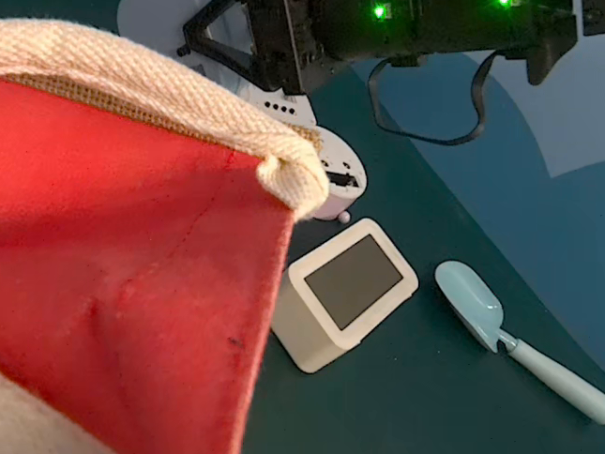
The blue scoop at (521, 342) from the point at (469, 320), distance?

Roughly 7.1 cm in a straight line.

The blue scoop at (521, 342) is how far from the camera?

That's 65.2 cm.

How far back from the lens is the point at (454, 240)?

It's roughly 72.0 cm from the lens.

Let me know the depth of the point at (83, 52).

Approximately 14.9 cm.

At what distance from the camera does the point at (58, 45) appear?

14.6 cm, roughly.

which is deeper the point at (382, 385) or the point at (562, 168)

The point at (562, 168) is the farther one.

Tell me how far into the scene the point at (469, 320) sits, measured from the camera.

Its depth is about 61.4 cm.

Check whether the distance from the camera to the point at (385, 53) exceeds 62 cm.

No.

